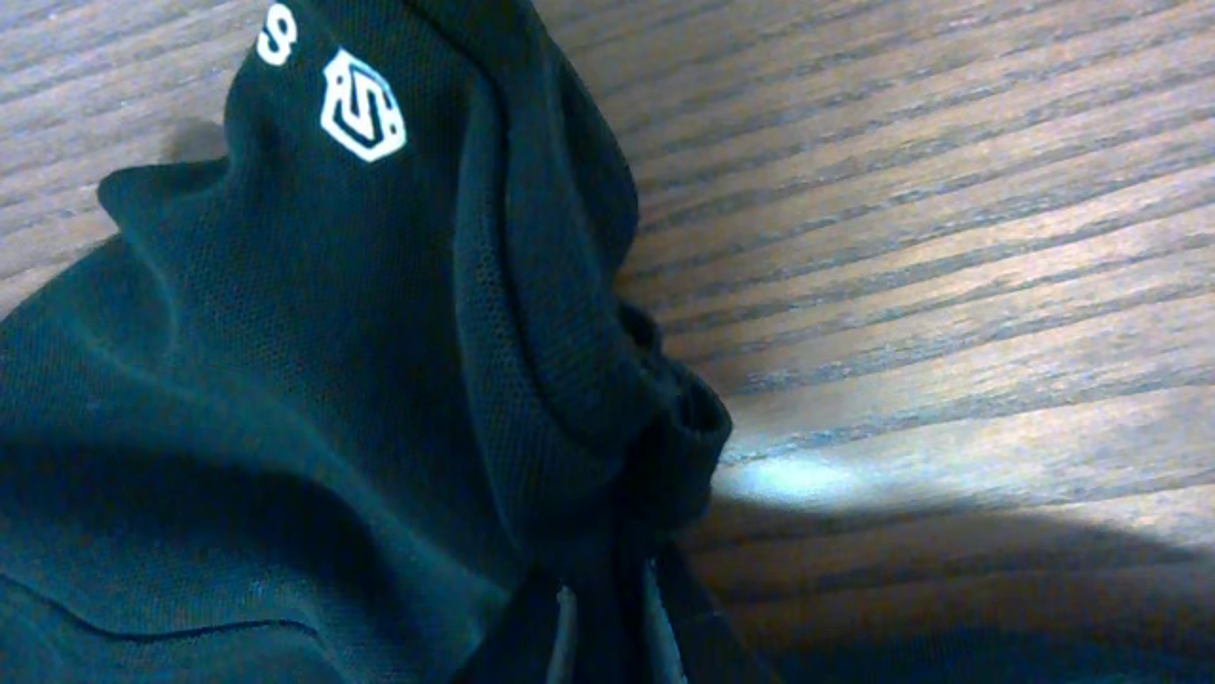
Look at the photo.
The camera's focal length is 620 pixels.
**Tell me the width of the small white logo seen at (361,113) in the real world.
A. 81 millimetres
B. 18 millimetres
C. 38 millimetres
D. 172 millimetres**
B. 18 millimetres

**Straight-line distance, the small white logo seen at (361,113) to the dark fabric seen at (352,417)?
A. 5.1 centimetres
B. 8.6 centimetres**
A. 5.1 centimetres

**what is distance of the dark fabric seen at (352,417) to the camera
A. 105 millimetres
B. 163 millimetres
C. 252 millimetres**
A. 105 millimetres

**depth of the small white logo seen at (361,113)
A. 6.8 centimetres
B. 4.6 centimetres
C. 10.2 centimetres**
C. 10.2 centimetres

